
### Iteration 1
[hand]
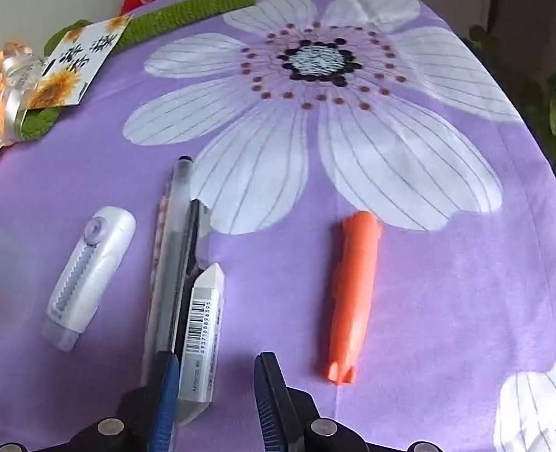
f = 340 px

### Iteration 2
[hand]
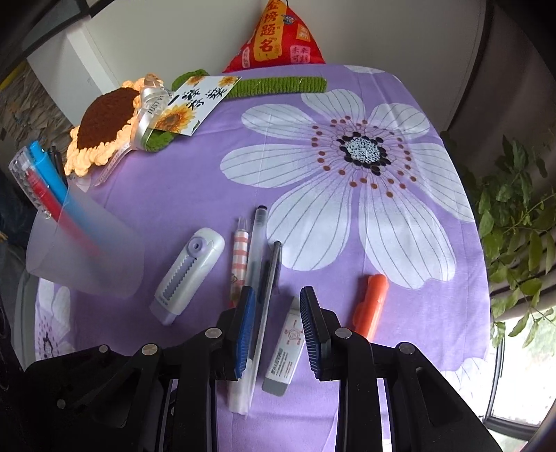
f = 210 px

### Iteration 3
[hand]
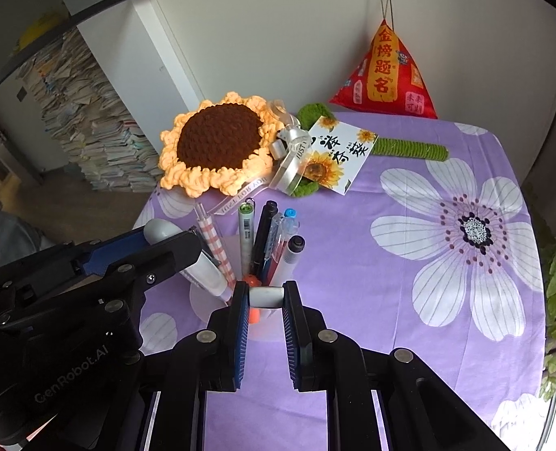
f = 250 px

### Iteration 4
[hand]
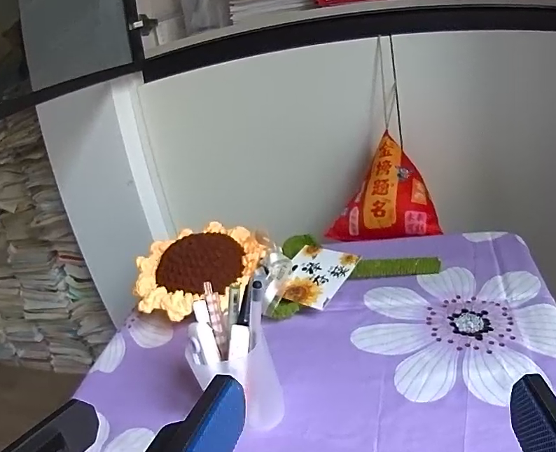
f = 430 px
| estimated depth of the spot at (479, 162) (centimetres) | 76.3 |
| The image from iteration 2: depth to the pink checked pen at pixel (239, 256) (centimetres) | 14.6 |
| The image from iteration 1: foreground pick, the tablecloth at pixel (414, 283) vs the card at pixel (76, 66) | tablecloth |
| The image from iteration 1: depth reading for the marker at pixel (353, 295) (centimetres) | 12.4 |
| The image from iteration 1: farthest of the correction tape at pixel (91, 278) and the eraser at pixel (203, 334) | correction tape |
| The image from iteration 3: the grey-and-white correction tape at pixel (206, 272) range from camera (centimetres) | 15.2 |
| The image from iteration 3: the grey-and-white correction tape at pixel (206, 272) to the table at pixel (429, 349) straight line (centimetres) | 21.0 |
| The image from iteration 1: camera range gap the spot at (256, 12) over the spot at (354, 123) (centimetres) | 7.7 |
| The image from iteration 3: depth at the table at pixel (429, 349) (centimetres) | 18.2 |
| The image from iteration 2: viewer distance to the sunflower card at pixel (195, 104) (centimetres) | 20.5 |
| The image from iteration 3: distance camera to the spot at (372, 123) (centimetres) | 35.4 |
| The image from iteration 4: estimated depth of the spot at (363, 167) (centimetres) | 82.4 |
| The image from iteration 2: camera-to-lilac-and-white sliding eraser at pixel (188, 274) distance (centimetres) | 13.9 |
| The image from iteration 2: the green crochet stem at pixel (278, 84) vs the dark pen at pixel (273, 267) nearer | dark pen |
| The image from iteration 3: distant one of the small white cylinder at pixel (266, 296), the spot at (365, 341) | spot at (365, 341) |
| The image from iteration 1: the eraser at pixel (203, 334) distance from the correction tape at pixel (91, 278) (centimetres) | 6.7 |
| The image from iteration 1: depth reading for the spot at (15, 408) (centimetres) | 13.2 |
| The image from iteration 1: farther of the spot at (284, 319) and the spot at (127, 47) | spot at (127, 47) |
